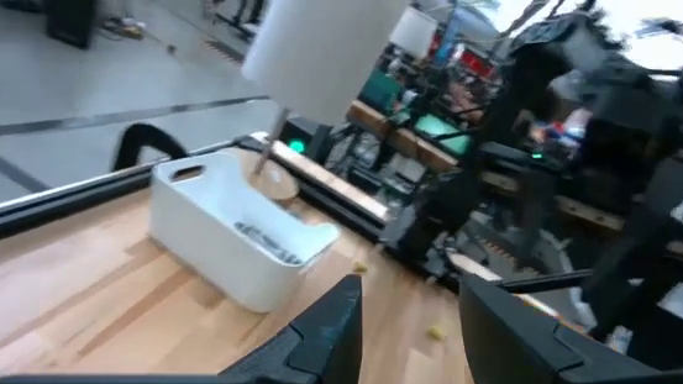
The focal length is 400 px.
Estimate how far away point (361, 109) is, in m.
1.691
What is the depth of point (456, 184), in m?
0.638
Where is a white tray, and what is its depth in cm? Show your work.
Position in the image: (231, 233)
Opposite edges: (154, 170), (302, 275)
Apparent span = √((302 − 154)² + (275 − 170)²) = 181 px
Physical span ≈ 19.3 cm
Depth = focal length × physical span / apparent span = 400 × 19.3 / 181 = 42.7 cm
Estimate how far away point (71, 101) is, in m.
2.268
